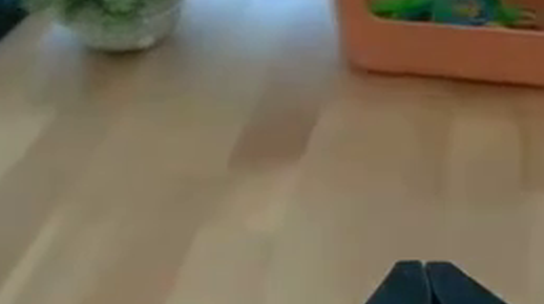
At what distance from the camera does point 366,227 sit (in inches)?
15.36

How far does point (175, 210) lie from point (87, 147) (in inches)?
3.76

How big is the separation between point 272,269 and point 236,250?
0.085 ft

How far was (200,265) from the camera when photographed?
379mm

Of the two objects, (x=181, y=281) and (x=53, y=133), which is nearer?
(x=181, y=281)

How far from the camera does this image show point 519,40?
0.460 meters

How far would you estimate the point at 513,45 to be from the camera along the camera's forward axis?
46.4 centimetres

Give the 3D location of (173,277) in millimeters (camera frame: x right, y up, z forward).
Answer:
(-52, -68, 372)

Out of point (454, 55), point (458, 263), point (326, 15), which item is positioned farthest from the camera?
point (326, 15)

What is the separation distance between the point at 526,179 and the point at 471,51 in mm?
111

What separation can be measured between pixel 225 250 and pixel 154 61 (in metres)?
0.223

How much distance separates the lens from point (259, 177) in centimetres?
43.4

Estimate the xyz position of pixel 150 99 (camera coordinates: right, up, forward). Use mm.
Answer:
(-88, 38, 512)

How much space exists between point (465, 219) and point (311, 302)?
107 millimetres

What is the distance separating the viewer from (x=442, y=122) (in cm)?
46.4

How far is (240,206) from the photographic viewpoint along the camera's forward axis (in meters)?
0.414

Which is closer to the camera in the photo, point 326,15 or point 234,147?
point 234,147

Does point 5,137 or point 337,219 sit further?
point 5,137

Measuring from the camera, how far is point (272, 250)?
1.256 ft

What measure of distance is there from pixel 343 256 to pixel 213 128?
0.150m

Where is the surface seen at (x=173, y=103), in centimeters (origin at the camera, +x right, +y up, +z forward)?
(-7.1, 3.5, 50.7)

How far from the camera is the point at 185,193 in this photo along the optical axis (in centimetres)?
42.7

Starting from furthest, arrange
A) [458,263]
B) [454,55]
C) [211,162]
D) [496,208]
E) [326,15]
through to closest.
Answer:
[326,15], [454,55], [211,162], [496,208], [458,263]
